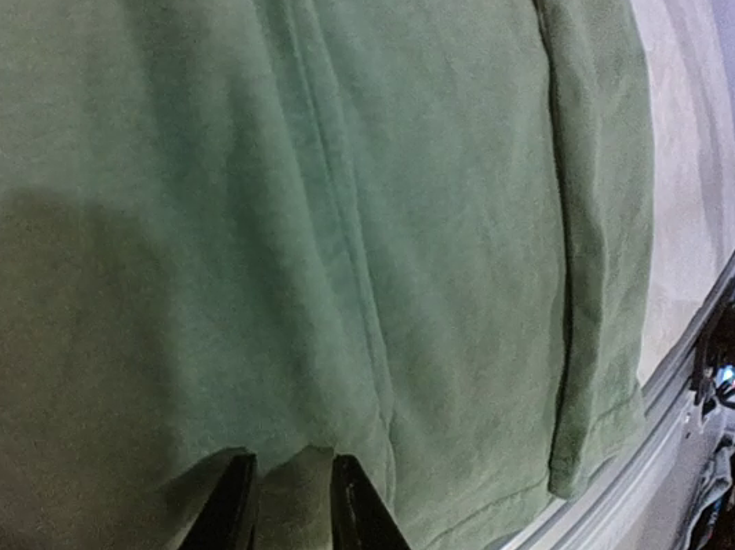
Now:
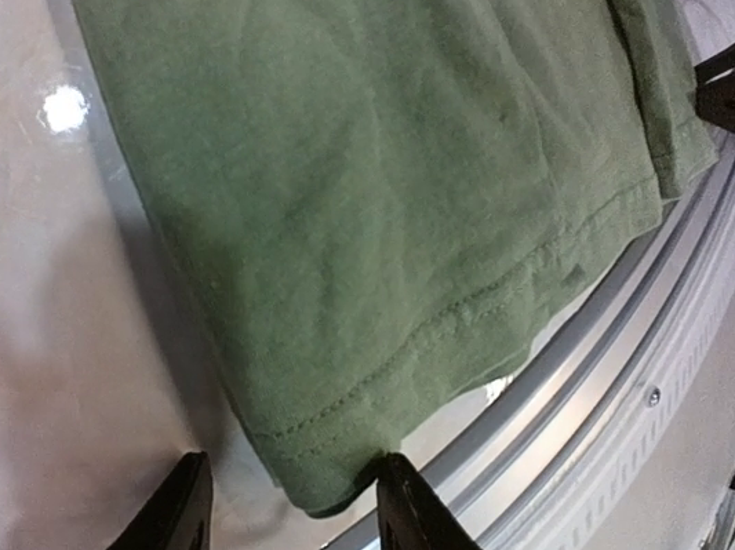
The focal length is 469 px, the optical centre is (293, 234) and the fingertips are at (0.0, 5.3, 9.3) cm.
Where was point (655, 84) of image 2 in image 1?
[584, 392]
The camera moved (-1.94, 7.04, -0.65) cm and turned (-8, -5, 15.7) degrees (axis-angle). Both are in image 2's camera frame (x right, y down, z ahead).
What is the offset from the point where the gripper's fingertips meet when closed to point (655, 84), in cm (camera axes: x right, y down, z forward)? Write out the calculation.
Same point in image 1: (584, 392)
Lens distortion: too large to triangulate
Estimated depth: about 15.3 cm
Right of the camera: about 15.6 cm
Down from the camera: about -6.4 cm
Offset = (right, down, depth) - fingertips = (15.6, -6.4, 15.3) - (0.0, 5.3, 9.3) = (15.6, -11.7, 6.0) cm
Would the fingertips close on that exact spot? no
